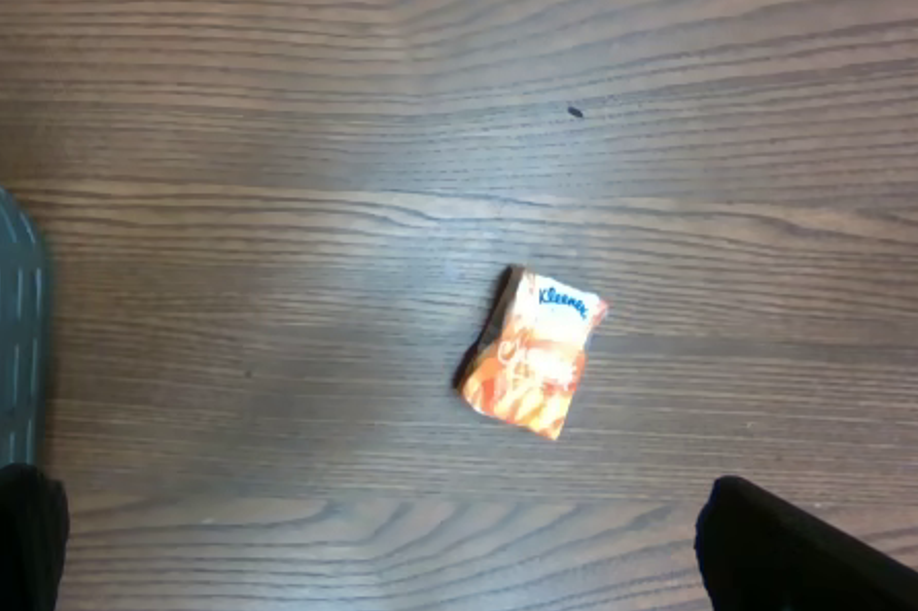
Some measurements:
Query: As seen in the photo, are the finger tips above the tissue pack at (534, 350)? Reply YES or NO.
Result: NO.
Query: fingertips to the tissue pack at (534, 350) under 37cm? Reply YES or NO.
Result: YES.
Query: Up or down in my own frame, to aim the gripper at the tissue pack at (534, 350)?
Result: Down.
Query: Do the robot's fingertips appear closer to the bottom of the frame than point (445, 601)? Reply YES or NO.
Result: NO.
